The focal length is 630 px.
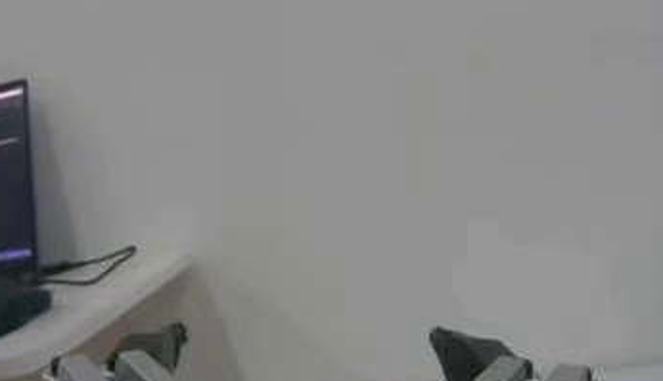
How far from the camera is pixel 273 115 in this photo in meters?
0.765

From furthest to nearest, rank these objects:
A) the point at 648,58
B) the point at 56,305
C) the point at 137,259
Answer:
the point at 137,259, the point at 648,58, the point at 56,305

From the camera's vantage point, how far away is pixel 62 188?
814 millimetres

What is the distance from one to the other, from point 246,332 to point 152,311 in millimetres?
128

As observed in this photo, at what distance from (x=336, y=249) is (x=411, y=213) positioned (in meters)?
0.100

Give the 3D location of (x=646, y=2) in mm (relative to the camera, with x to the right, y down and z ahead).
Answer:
(338, -202, 697)

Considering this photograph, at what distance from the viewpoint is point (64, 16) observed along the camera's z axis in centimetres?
79.2

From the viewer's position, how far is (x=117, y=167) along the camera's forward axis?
2.625ft

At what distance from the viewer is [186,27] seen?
770 mm

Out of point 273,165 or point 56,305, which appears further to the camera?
point 273,165

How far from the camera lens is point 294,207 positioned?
0.771 metres

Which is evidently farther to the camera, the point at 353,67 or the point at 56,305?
the point at 353,67

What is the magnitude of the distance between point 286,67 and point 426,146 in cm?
19.1

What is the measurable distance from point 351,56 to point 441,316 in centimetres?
32.5

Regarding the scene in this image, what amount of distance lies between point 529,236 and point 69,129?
588 millimetres

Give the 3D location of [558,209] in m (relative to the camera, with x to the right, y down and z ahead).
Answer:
(0.254, 0.021, 0.730)

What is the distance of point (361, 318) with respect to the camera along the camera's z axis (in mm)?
772

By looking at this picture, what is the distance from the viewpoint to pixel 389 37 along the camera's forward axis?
73.7 centimetres

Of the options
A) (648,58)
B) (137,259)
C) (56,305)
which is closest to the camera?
(56,305)

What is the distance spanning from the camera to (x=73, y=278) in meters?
0.723

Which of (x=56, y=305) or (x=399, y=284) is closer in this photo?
(x=56, y=305)

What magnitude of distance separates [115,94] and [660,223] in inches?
26.03

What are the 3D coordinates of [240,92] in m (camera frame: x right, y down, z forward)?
(-0.113, -0.120, 0.768)
